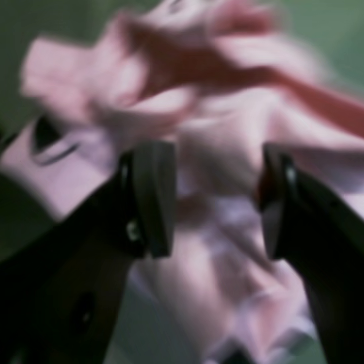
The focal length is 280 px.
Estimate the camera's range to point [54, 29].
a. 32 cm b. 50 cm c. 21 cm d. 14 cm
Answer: c
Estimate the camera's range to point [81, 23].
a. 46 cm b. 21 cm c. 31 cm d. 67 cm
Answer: b
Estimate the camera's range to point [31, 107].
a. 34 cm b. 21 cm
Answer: b
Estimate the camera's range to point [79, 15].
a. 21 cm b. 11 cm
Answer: a
